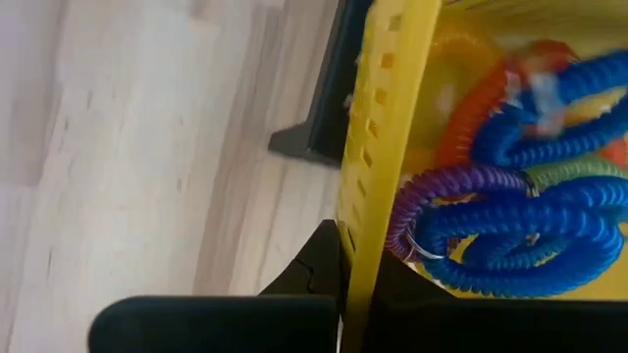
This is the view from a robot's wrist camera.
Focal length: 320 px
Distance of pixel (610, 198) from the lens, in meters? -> 0.108
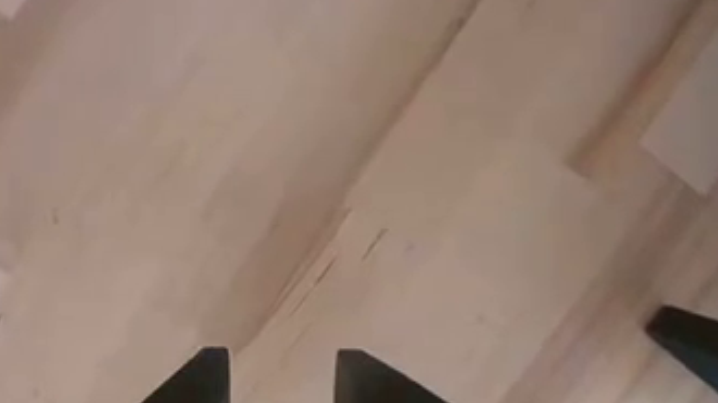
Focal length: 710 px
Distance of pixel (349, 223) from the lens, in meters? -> 0.283
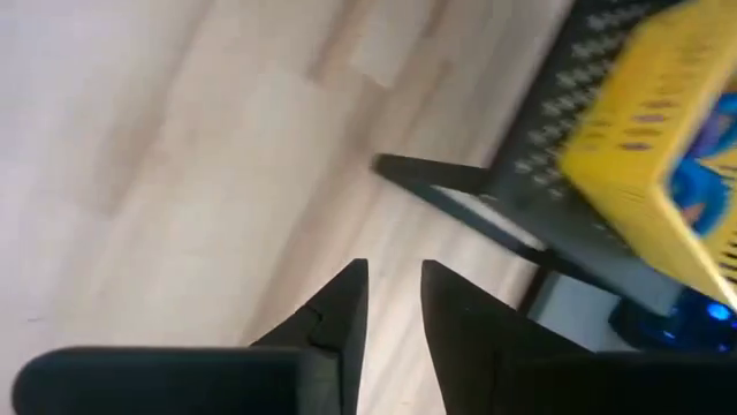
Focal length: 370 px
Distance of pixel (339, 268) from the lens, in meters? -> 0.308
